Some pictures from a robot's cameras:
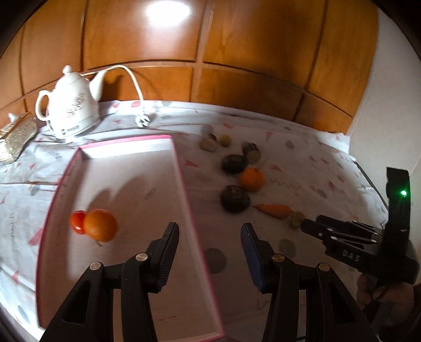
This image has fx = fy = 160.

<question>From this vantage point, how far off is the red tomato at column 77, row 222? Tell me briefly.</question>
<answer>136 millimeters, roughly.</answer>
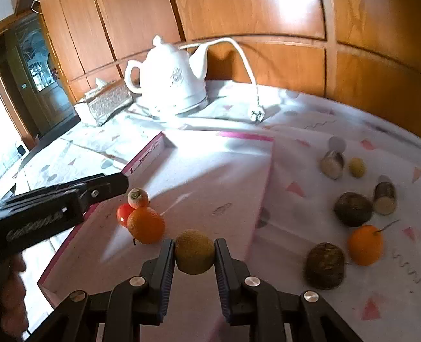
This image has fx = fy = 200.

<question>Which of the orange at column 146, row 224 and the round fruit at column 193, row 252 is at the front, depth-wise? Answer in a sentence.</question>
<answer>The nearer one is the round fruit.</answer>
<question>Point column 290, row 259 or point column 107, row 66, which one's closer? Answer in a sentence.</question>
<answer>Point column 290, row 259 is nearer.</answer>
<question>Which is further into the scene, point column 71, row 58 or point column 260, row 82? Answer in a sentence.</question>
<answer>Point column 71, row 58, it's more distant.</answer>
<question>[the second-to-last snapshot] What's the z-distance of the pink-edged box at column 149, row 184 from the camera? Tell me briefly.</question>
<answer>About 225 millimeters from the camera.</answer>
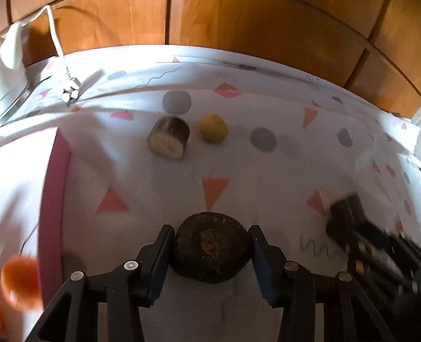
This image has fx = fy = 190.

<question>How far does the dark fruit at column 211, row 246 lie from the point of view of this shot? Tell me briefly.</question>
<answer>Approximately 96 millimeters.</answer>
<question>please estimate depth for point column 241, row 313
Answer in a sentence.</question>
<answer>I'd say 97 millimeters.</answer>
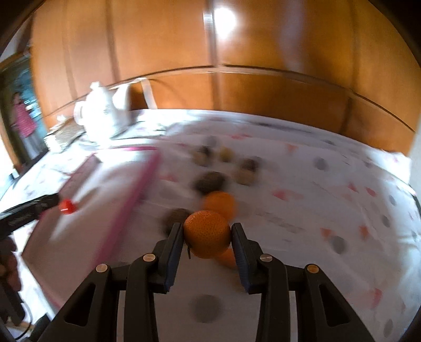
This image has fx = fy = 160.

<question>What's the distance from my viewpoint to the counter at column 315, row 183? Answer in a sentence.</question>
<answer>The depth is 240 millimeters.</answer>
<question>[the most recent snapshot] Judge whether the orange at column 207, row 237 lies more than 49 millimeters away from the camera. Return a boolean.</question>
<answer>True</answer>
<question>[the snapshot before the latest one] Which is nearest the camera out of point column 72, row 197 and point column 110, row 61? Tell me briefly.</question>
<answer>Point column 72, row 197, by the look of it.</answer>
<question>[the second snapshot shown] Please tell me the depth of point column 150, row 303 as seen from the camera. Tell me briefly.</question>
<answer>63 millimeters from the camera.</answer>
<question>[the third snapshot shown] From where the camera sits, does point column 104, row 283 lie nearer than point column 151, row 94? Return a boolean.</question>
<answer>True</answer>
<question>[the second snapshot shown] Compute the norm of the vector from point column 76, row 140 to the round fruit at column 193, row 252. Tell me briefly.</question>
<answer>Best guess: 574 millimeters.</answer>
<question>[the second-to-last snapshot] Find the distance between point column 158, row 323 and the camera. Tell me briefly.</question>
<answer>84 millimeters or so.</answer>
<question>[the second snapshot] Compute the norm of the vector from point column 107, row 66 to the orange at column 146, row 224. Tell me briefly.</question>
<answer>Approximately 857 millimeters.</answer>
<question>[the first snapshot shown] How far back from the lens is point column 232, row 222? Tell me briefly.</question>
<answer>About 207 millimeters from the camera.</answer>
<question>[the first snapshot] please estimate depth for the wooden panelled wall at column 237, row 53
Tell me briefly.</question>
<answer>Approximately 354 millimeters.</answer>
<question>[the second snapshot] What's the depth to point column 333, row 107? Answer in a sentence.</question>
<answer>I'd say 346 millimeters.</answer>
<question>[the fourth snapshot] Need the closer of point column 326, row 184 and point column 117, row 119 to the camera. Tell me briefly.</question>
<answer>Closer: point column 326, row 184</answer>
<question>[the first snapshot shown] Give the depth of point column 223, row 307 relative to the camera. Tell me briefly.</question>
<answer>Depth: 126 millimeters.</answer>
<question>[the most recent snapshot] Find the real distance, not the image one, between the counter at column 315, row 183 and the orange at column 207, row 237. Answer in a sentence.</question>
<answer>I get 237 millimeters.</answer>
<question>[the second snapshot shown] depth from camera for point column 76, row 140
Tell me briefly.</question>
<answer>495 millimeters.</answer>
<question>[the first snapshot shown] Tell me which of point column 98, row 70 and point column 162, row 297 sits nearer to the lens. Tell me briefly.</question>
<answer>Point column 162, row 297, I think.</answer>
